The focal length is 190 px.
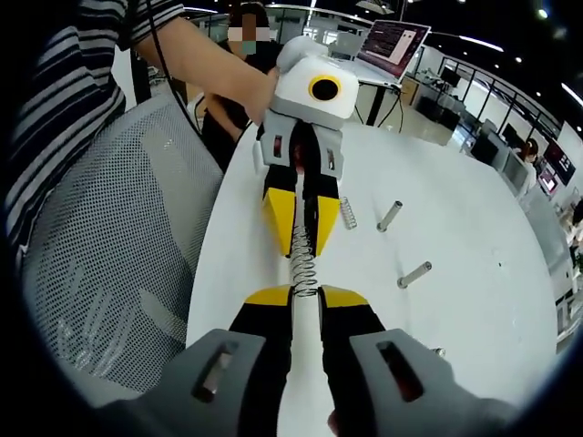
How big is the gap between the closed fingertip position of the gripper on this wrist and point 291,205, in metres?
0.070

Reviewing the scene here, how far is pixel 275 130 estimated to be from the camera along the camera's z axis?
168 millimetres

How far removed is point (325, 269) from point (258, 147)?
6.42 inches

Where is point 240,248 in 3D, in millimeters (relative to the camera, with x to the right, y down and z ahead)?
(-75, 51, 234)

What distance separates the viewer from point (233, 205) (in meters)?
0.280

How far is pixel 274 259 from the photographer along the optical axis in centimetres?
23.2

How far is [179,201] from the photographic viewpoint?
222mm

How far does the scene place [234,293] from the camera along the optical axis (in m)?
0.193

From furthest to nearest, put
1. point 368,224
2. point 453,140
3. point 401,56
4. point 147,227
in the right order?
1. point 453,140
2. point 401,56
3. point 368,224
4. point 147,227

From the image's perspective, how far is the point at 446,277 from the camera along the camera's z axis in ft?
0.788

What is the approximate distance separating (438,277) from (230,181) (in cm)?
38.5

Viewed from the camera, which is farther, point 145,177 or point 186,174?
point 186,174

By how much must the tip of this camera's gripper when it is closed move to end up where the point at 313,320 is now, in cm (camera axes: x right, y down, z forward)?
(1.1, 6.2, 6.0)

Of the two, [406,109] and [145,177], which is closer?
[145,177]

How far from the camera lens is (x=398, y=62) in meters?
0.436

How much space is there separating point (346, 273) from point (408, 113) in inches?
173.38

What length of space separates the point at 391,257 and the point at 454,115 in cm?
507.3

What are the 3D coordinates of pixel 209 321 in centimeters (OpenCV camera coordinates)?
(-9.7, 12.2, 16.4)

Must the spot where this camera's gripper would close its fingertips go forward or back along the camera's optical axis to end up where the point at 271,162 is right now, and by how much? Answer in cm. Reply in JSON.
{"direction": "forward", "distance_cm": 3.3}

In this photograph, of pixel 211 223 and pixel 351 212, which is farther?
pixel 351 212

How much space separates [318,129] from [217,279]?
0.200m

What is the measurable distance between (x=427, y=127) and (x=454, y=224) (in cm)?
383.2

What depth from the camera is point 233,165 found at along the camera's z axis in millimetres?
344

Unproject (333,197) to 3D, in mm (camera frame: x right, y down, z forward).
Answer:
(30, -10, 170)

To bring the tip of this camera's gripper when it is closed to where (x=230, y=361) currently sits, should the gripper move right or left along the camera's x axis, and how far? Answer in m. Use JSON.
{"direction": "left", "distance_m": 0.025}

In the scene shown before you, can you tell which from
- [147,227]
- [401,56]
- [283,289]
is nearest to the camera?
[283,289]

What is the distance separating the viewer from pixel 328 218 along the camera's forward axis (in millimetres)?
163
